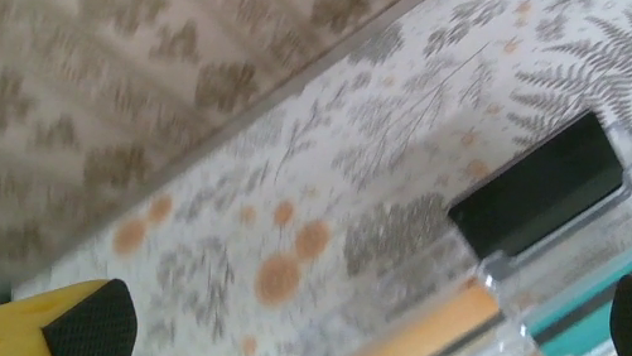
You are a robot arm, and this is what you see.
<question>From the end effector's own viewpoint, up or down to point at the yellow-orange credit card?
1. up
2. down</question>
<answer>2. down</answer>
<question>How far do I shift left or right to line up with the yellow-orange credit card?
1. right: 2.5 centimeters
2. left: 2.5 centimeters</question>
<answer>1. right: 2.5 centimeters</answer>
